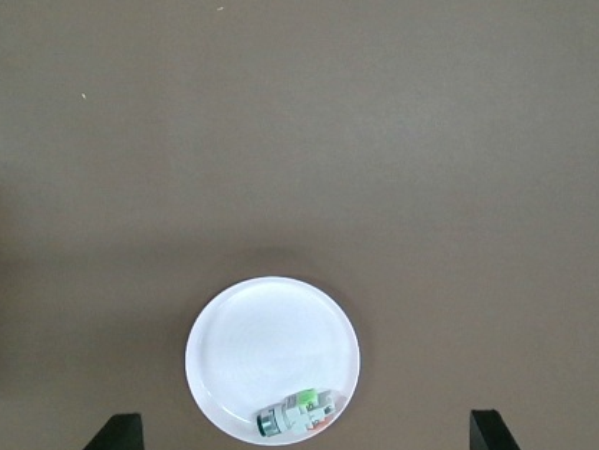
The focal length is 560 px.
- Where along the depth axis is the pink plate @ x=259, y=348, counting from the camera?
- 0.600 metres
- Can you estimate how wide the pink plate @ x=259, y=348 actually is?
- 0.182 metres
